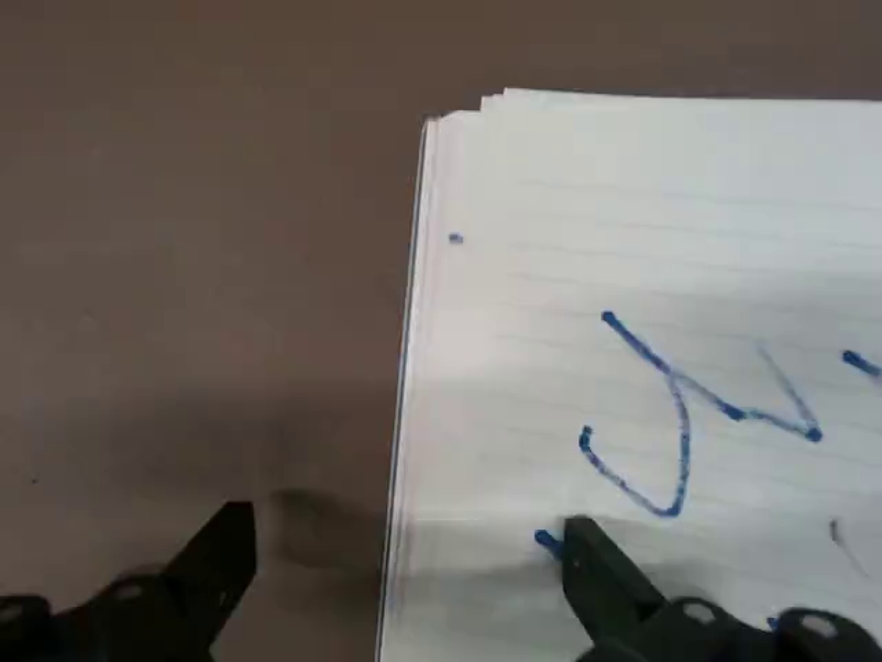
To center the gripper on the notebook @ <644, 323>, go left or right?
right
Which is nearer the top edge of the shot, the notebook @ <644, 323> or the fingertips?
the notebook @ <644, 323>
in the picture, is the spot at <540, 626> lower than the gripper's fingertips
yes
